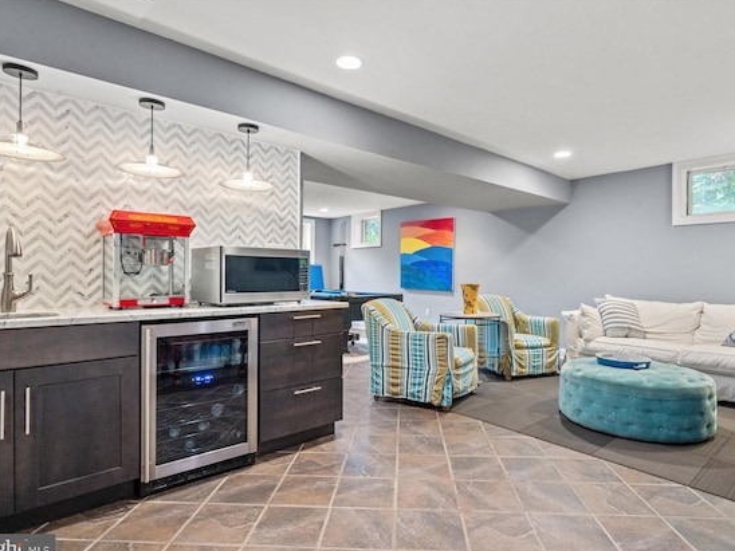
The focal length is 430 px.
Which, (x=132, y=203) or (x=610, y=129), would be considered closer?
(x=132, y=203)

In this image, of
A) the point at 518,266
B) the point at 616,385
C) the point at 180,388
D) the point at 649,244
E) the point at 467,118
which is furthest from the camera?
the point at 518,266

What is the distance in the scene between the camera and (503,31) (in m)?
2.30

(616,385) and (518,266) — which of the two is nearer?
(616,385)

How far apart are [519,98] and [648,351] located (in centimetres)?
276

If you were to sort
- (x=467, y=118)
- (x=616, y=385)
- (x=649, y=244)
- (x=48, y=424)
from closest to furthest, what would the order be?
1. (x=48, y=424)
2. (x=616, y=385)
3. (x=467, y=118)
4. (x=649, y=244)

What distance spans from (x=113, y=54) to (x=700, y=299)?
570cm

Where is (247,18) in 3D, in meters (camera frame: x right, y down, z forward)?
(-0.61, -1.31, 2.25)

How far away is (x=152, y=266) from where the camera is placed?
2.84 meters

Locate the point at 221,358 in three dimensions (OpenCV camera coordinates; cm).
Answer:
(-84, 49, 257)

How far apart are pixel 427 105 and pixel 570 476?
107 inches

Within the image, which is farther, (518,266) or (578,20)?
(518,266)

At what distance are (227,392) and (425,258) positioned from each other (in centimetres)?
544

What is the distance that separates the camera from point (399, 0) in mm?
2064

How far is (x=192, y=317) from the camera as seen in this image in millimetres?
2425

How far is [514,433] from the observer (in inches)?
121

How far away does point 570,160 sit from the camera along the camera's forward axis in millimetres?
4751

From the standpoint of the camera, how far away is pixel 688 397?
2742 millimetres

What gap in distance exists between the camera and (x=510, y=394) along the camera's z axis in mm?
4038

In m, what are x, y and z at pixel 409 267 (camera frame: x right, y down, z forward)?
(0.78, -0.14, 7.83)

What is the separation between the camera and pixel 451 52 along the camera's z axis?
253 cm

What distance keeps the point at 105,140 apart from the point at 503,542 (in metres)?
3.06

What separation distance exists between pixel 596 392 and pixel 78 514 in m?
3.17
